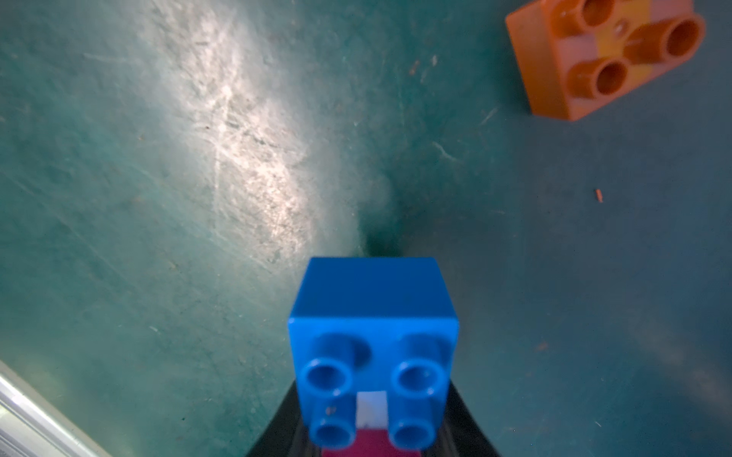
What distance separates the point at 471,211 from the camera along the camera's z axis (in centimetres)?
10.4

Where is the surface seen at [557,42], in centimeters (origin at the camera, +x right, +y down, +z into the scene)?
(5.2, -4.5, 6.8)

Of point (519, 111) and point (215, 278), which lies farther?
point (215, 278)

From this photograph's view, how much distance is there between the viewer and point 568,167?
97 mm

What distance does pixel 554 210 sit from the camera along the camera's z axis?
10.3cm

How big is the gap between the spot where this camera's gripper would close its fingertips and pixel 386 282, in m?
0.04

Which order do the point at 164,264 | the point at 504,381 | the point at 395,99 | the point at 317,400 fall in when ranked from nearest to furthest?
the point at 317,400, the point at 395,99, the point at 164,264, the point at 504,381

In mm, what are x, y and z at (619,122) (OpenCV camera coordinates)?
(90, -33, 90)

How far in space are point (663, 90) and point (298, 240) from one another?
0.460ft

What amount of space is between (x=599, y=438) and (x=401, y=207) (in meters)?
0.20

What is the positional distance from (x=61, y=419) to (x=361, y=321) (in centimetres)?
23.4

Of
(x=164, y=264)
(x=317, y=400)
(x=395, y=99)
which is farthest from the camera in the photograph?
(x=164, y=264)

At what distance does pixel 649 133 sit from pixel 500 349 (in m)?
0.10

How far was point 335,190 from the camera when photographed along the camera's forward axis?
0.10 metres

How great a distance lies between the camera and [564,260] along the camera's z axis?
11.2cm

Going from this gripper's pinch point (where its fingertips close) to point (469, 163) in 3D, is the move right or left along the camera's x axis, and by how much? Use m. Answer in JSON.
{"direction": "right", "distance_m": 0.035}

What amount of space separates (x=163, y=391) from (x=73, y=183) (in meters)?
0.12

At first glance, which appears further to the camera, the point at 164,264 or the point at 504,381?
the point at 504,381

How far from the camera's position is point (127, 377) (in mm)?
145

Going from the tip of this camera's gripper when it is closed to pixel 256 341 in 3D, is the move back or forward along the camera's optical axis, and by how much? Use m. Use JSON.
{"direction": "forward", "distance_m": 0.039}

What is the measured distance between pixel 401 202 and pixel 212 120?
7.5cm

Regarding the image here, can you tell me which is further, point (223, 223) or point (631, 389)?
point (631, 389)

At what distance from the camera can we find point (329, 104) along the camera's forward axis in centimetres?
8.9

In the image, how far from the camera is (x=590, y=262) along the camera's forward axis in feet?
0.37

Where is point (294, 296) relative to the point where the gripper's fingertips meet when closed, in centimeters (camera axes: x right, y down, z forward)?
(-3.8, -1.8, 2.7)

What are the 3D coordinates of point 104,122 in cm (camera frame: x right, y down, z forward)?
(-9.3, -3.3, 9.2)

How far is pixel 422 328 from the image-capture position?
0.206 ft
